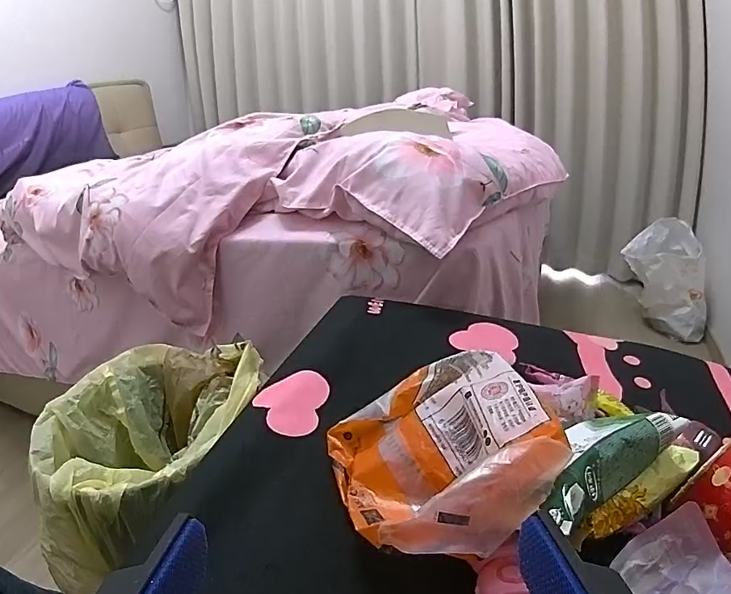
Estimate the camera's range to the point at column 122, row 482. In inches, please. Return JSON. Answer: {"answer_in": 13.8}
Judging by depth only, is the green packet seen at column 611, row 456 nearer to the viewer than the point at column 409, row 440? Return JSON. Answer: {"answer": true}
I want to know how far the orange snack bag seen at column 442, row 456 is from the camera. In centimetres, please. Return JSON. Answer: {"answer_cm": 26.5}
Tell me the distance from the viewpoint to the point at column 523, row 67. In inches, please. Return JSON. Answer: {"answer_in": 79.8}
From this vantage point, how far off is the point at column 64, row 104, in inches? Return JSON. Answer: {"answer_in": 74.8}
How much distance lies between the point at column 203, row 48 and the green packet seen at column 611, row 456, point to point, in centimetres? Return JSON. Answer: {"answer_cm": 301.5}
